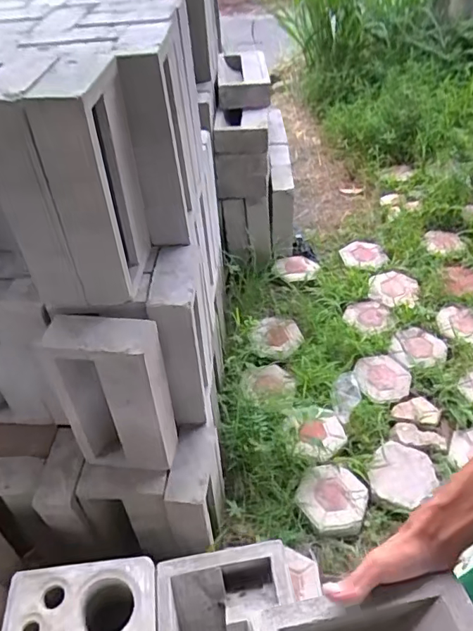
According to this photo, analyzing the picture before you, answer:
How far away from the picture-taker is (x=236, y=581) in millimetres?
777

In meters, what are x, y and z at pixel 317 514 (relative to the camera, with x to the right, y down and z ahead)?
(0.225, 0.555, 1.387)

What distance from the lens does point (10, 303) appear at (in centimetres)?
99.0

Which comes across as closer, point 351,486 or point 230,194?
point 351,486

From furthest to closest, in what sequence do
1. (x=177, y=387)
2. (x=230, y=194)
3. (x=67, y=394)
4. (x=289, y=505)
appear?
(x=230, y=194)
(x=289, y=505)
(x=177, y=387)
(x=67, y=394)

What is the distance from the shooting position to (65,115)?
72.2cm

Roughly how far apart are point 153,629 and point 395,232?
2032mm

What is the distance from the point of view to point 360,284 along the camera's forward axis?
6.700 feet

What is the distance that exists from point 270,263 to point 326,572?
109.9 cm

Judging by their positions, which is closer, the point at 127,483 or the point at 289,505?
the point at 127,483

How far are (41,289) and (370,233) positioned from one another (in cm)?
175.7

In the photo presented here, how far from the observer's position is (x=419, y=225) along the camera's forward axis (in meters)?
2.305

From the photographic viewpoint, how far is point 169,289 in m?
0.982

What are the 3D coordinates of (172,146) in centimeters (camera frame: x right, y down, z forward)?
(-13.8, -36.6, 107.5)

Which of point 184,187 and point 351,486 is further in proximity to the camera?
point 351,486

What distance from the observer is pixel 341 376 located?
173.4 centimetres

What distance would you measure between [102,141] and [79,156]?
0.051 meters

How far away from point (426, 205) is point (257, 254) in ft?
3.288

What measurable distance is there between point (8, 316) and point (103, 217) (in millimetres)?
307

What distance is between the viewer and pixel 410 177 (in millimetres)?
2656

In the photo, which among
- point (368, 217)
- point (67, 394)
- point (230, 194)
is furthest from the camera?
point (368, 217)

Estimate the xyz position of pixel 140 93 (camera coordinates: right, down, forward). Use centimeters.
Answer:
(-17.0, -39.4, 88.2)

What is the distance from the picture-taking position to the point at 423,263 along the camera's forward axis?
2125mm
